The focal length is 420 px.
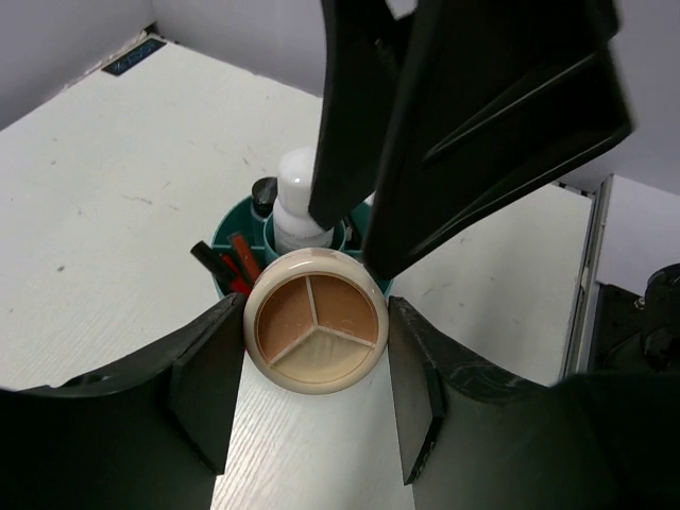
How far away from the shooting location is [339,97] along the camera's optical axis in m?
0.17

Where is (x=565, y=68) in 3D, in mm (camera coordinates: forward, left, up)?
(104, -59, 48)

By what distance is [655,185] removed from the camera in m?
0.53

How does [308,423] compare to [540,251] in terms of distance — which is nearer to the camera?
[308,423]

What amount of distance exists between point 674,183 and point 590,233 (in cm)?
14.3

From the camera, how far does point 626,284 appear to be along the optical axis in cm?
44.8

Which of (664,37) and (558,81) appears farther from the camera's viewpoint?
(664,37)

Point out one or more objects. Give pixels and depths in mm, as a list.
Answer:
- white bottle (295, 194): 257 mm
- tub (228, 224): 352 mm
- round peach compact (317, 320): 137 mm

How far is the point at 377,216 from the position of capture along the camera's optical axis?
0.379 ft

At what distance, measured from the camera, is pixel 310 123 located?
565 millimetres

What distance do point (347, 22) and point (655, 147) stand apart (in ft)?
1.70

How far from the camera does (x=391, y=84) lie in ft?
0.56

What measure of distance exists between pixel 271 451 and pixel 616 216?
0.48m

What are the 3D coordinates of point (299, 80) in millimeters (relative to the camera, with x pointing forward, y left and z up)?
(656, 52, 282)

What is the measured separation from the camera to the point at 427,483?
0.284 feet

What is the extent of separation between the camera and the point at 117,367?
0.08 metres

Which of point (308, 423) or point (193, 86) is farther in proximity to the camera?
point (193, 86)

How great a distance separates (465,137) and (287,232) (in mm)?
187
